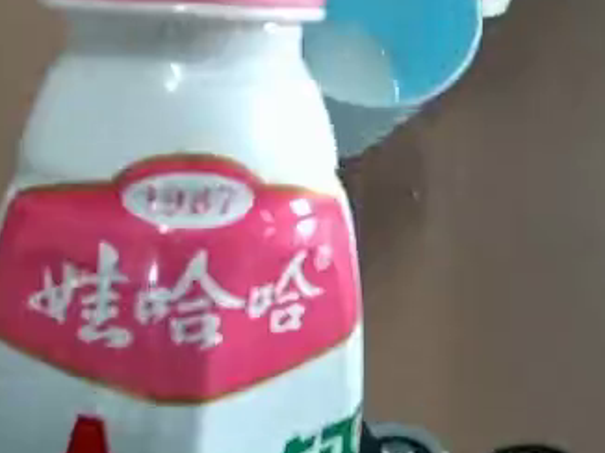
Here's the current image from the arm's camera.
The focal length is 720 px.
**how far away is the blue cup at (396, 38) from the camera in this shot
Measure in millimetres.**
Depth: 295 millimetres.

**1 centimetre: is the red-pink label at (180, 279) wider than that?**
Yes

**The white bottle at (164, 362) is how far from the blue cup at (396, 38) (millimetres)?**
About 233 millimetres.

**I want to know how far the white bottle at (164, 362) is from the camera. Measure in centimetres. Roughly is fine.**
The white bottle at (164, 362) sits about 9 centimetres away.

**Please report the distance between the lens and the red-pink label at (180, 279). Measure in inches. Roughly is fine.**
Its depth is about 3 inches.

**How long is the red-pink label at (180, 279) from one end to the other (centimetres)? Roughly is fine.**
I'd say 5 centimetres.

